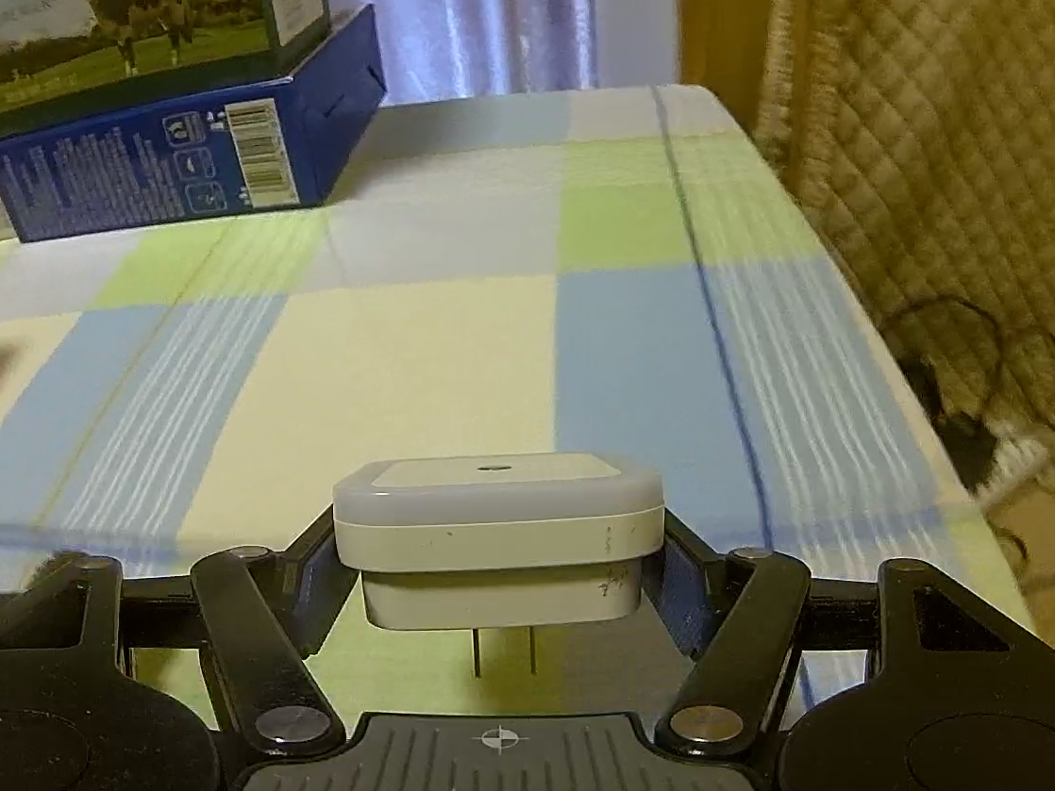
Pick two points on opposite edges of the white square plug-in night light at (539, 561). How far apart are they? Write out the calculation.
True size ≈ 4.7 cm
Opposite edges: (358, 570), (646, 556)
Size in the image = √((646 − 358)² + (570 − 556)²) = 288 px
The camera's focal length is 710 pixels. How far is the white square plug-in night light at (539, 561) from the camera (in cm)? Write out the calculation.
Distance = focal length × true size / size in the image = 710 × 4.7 / 288 = 11.6 cm
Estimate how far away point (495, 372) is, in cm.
31.2
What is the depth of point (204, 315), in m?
0.371
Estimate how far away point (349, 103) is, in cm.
51.3
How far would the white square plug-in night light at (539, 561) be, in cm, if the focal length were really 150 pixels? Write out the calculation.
Distance = focal length × true size / size in the image = 150 × 4.7 / 288 = 2.4 cm
